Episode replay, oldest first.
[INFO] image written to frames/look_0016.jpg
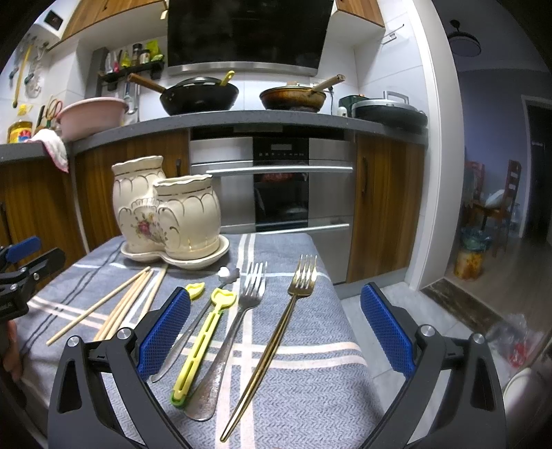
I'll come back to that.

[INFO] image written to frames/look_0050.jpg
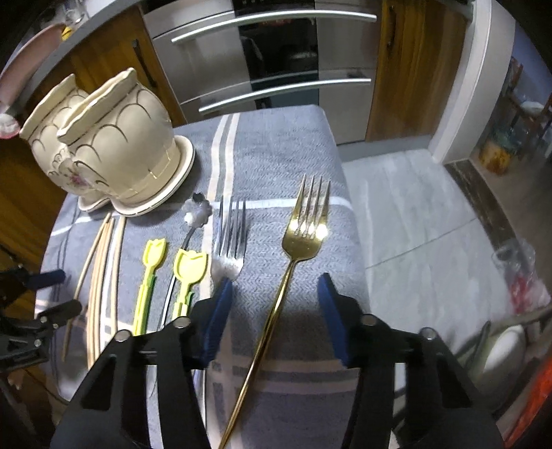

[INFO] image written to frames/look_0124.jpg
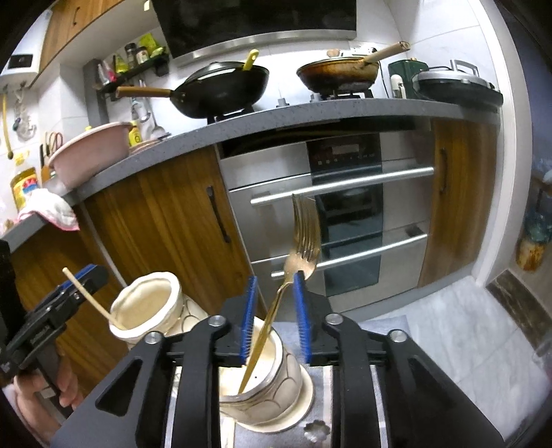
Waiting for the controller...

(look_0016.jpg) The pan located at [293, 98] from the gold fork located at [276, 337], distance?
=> 911 mm
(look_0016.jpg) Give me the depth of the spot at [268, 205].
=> 711 mm
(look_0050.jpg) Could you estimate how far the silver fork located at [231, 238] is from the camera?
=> 154 mm
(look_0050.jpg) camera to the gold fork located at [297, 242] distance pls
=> 146 mm
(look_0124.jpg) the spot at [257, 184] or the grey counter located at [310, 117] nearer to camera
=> the grey counter located at [310, 117]
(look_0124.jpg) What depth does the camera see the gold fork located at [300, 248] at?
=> 144 mm
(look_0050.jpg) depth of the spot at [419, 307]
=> 533 mm
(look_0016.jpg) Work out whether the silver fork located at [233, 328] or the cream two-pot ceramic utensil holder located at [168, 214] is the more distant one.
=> the cream two-pot ceramic utensil holder
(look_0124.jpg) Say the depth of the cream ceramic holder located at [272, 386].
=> 117 mm
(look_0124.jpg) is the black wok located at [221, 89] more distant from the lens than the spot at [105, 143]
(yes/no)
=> yes
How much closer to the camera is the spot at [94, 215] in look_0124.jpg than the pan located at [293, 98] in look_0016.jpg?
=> 321 mm
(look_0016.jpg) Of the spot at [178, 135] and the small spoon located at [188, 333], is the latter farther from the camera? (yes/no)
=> no
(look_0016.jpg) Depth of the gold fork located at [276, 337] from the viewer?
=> 160 mm
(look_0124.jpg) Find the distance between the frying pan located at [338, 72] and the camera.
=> 533 mm
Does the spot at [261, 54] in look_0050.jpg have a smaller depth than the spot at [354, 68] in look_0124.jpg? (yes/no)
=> yes
